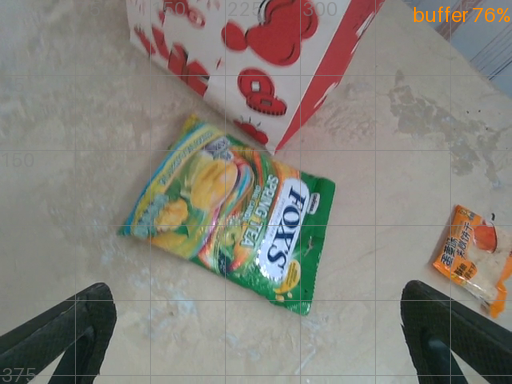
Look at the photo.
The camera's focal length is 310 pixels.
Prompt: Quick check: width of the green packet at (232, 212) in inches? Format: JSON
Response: {"value_in": 6.3}

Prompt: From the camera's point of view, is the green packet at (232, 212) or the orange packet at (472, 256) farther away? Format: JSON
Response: {"value": "orange packet"}

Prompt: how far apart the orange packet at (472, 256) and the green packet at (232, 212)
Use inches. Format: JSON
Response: {"value_in": 10.2}

